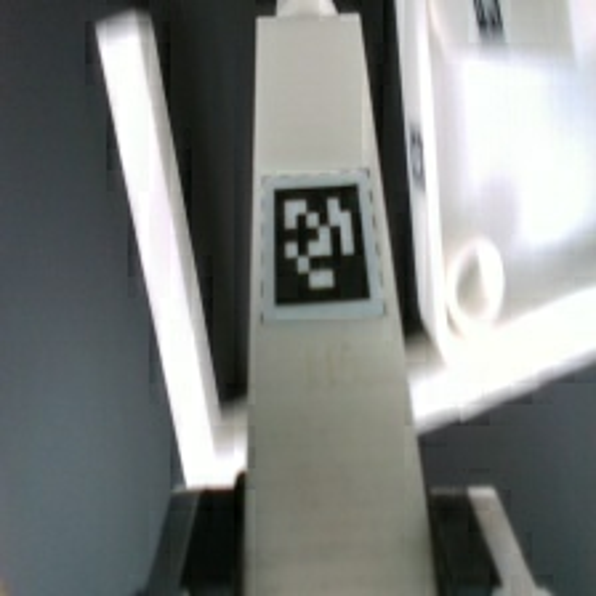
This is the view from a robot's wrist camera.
> Give the depth of the spot at pixel (504, 349) relative to the camera.
278 mm
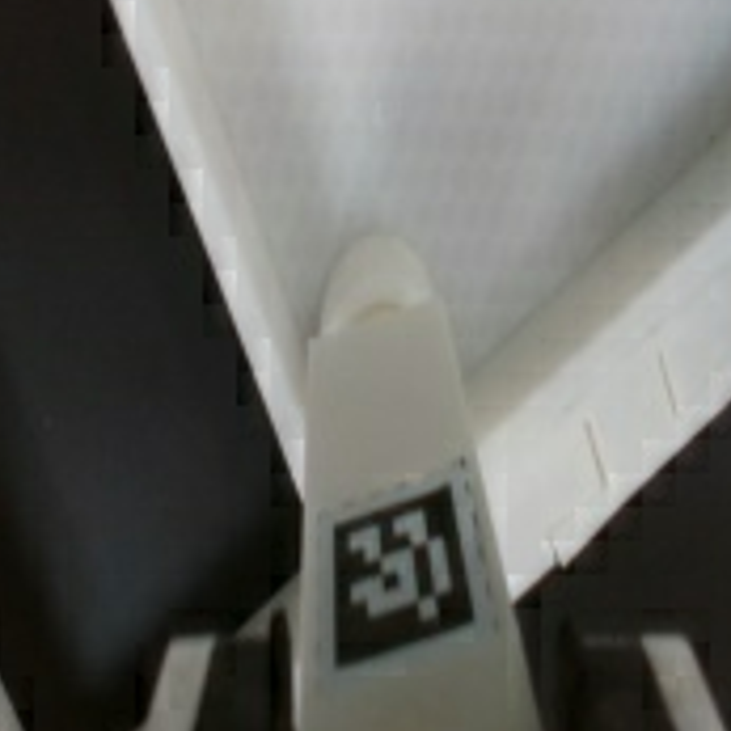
> Give the depth of the spot at pixel (707, 319) relative to the camera.
162 mm
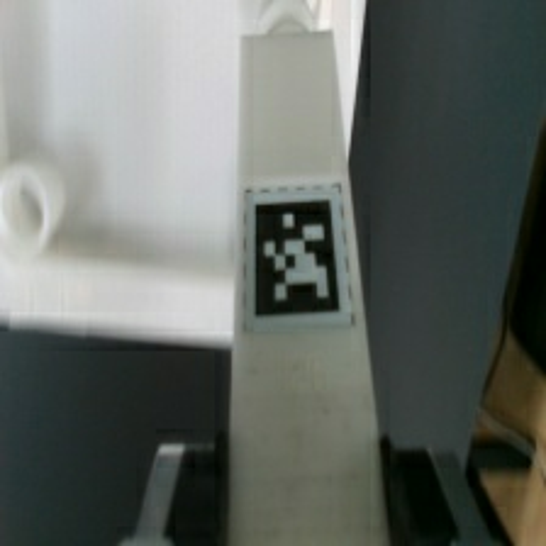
> Give the depth of the spot at pixel (28, 310) relative to the camera.
254 mm
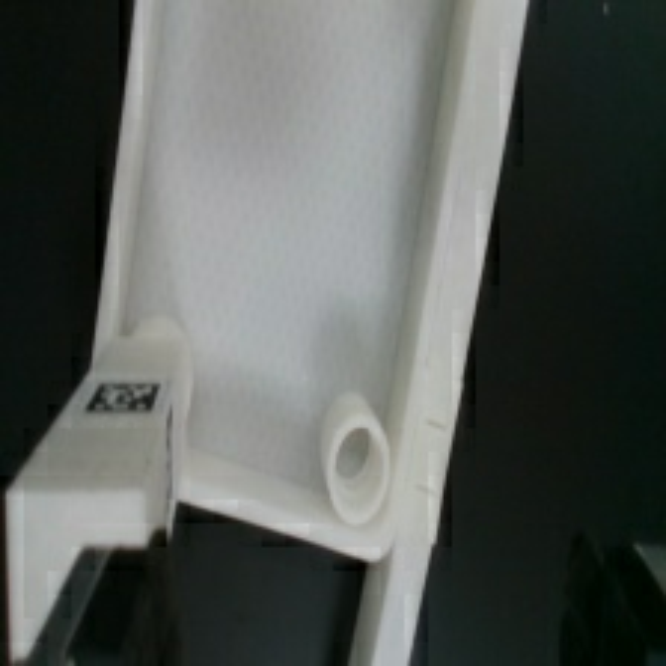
> Give the depth of the spot at pixel (408, 165) relative to the camera.
253 mm
